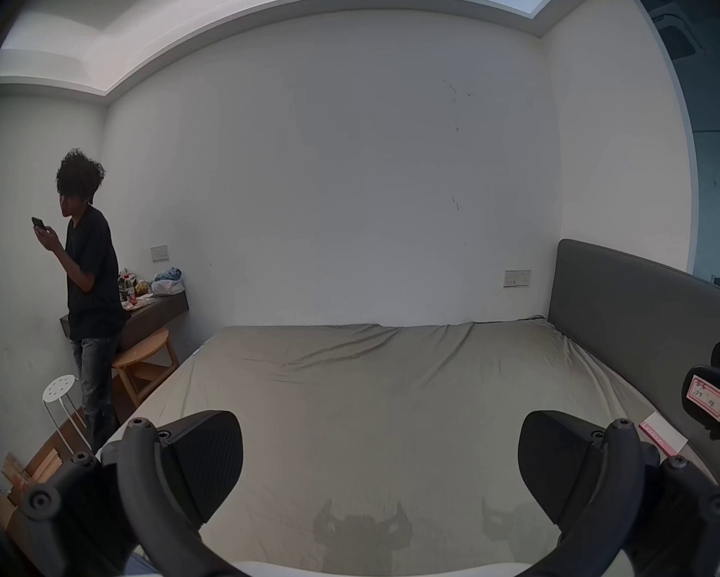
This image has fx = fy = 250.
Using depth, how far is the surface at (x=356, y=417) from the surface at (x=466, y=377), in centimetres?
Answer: 45.0 cm
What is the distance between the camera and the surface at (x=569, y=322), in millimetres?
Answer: 1022 mm
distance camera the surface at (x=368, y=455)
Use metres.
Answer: 0.587 m
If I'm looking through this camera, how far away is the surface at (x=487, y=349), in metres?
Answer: 1.038 m
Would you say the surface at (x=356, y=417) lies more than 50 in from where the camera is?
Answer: No
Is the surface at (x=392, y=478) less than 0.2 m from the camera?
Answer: No
